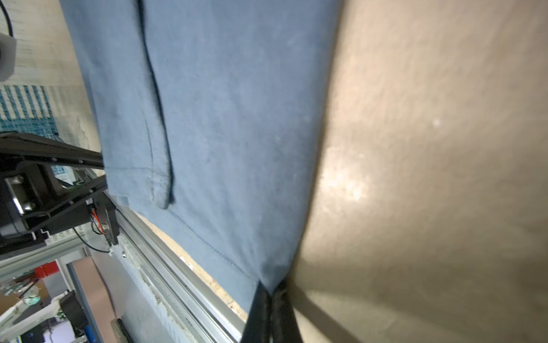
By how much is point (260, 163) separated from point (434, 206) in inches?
2.02

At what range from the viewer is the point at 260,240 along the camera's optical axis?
8.8 centimetres

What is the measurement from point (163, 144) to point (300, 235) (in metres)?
0.084

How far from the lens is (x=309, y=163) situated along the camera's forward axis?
6.6cm

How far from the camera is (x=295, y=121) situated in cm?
6.2

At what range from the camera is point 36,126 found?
0.474 meters

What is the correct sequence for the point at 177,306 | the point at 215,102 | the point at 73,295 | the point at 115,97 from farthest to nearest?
1. the point at 73,295
2. the point at 177,306
3. the point at 115,97
4. the point at 215,102

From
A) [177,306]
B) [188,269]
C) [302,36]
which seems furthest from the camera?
[177,306]

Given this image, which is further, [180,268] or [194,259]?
[180,268]

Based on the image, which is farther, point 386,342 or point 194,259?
point 194,259

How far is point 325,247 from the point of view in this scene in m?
0.075

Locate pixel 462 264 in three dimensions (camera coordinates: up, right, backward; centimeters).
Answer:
(-2.2, 4.7, -5.1)

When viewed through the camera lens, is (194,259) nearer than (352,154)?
No

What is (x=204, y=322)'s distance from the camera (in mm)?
170

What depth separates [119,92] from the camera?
0.120 m

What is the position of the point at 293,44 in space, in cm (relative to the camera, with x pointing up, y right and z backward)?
(3.2, 0.5, -5.4)

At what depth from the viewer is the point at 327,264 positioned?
0.076 metres

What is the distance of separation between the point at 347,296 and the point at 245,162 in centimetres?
6.0

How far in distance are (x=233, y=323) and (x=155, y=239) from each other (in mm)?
113

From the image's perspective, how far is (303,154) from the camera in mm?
66

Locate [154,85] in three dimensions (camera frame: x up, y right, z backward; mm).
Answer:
(40, -60, -99)

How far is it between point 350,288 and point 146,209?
0.156 metres

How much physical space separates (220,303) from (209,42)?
14.8 cm
